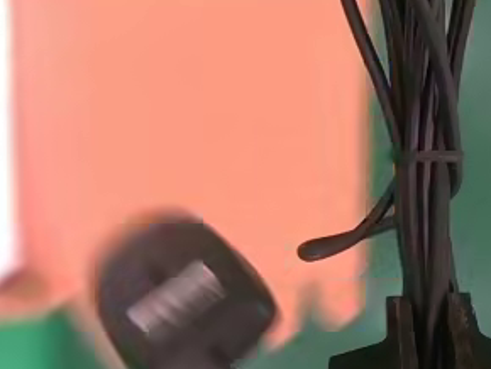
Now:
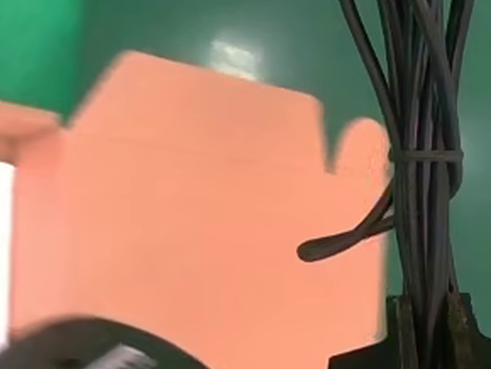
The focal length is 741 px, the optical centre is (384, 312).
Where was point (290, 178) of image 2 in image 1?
out of view
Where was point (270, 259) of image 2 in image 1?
[259, 56]
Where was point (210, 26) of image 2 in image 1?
out of view
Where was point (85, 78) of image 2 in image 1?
out of view
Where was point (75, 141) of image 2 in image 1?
out of view
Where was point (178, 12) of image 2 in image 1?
out of view
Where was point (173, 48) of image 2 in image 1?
out of view
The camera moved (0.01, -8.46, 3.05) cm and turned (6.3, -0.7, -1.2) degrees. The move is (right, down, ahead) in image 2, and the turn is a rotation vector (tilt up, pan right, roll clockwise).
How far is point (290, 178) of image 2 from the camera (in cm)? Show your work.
Match in image 1: out of view, so can't triangulate
Estimated depth ≈ 49.1 cm
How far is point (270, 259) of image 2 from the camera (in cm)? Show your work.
Match in image 1: (259, 56)
Lens distortion: small
Without the rotation = (259, 56) rotated by (-6.3, 0.7, 1.2) degrees = (276, 142)
Disparity in y = 142 - 259 = -117 px
Pixels from centre = 142 - 312 = -170 px
Depth = (focal length · move down - pixels from centre · move ahead) / disparity = (741 · (-8.46) - (-170) · 3.05) / (-117) = (-6268.86 - (-518.5)) / (-117) = -5750.36 / (-117) = 49.1 cm
